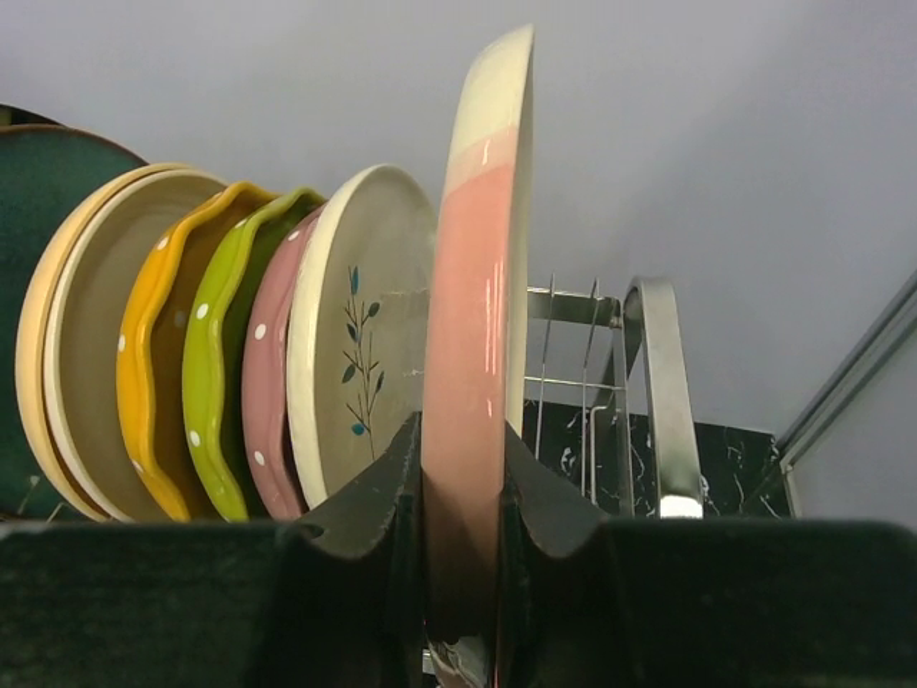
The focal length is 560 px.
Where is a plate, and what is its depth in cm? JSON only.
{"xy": [215, 343], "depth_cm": 21.9}
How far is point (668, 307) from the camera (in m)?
0.329
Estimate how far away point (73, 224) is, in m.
0.233
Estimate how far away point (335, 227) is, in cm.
22.0
